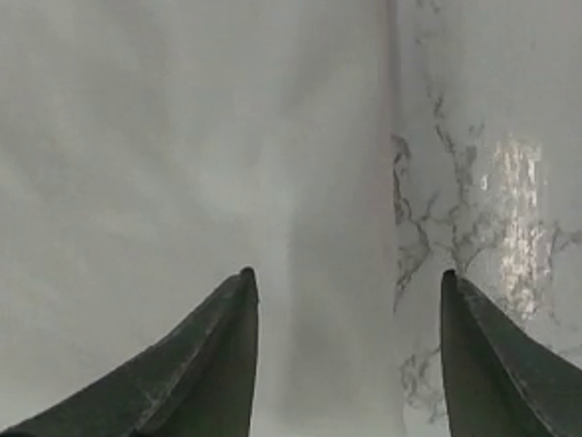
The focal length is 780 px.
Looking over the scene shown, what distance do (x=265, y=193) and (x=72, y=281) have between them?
0.175ft

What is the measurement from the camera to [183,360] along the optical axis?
104mm

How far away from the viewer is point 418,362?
192 mm

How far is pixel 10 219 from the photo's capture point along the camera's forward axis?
0.646ft

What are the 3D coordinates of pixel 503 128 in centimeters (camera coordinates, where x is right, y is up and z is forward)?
(5.0, 2.1, 17.9)

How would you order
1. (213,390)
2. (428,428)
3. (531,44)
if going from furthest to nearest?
(428,428) → (531,44) → (213,390)

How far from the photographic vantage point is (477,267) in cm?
18.6

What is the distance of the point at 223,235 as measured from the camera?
0.192 metres

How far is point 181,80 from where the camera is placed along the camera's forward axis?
0.607ft

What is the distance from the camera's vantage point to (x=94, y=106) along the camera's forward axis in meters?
0.189

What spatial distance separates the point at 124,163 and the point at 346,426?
0.085m

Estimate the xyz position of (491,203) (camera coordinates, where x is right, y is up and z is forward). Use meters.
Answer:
(0.048, 0.004, 0.183)

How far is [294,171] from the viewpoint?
7.35 inches

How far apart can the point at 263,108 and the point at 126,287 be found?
0.184 ft

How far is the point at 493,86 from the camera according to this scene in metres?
0.178

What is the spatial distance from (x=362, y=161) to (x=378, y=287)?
31 mm

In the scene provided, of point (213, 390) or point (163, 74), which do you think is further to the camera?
point (163, 74)

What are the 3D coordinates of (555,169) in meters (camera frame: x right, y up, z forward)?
(0.063, 0.012, 0.179)

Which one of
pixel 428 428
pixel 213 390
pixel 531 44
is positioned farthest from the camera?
pixel 428 428

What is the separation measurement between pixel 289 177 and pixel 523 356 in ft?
0.314

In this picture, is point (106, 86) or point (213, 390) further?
point (106, 86)

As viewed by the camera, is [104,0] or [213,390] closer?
[213,390]

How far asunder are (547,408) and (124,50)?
0.446 ft
